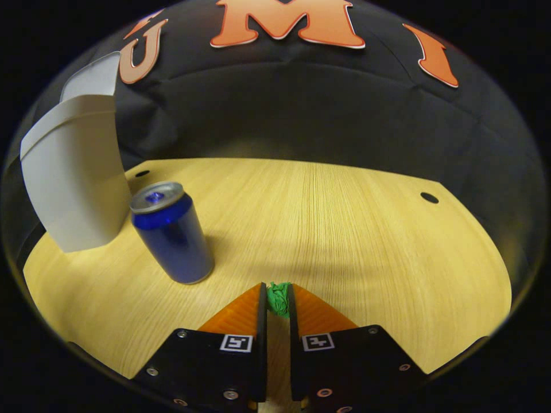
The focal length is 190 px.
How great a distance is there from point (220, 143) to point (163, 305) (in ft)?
1.516

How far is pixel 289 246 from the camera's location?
231 millimetres

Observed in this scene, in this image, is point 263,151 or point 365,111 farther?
point 263,151

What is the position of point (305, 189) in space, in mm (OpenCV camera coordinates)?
(59, -40, 363)

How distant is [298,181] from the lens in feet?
1.273

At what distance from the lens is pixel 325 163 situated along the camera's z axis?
469mm

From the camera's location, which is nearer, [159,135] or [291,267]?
[291,267]

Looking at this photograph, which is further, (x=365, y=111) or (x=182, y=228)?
(x=365, y=111)

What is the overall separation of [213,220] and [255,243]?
85 mm

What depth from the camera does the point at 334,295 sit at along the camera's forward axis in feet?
0.557

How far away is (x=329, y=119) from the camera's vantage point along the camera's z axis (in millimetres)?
370

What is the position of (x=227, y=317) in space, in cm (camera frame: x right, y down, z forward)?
(-2.8, 7.5, 8.8)

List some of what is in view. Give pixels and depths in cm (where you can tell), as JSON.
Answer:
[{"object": "green paper ball", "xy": [279, 298], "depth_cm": 12.6}, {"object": "blue can", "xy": [171, 232], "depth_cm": 12.9}, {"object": "bin", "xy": [74, 183]}, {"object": "table", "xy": [361, 229], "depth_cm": 26.2}]

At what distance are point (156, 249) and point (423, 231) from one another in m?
0.398

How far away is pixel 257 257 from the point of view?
214 mm

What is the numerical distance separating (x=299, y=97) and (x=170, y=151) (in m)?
0.438

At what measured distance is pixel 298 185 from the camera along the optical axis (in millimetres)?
374

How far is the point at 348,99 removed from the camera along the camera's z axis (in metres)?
0.323
